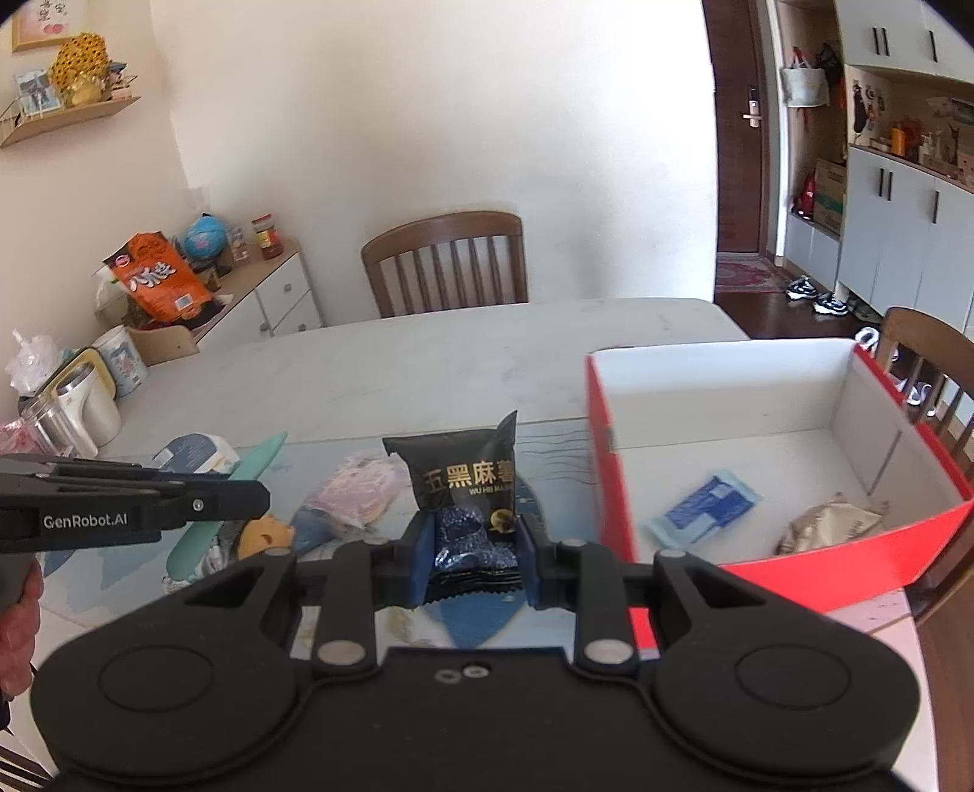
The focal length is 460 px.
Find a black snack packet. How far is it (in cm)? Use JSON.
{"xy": [461, 474], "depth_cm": 15.4}
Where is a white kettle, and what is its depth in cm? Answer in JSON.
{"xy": [86, 399], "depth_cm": 55.1}
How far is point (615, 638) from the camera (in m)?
0.060
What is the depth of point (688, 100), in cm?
93.5
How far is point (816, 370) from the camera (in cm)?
34.5
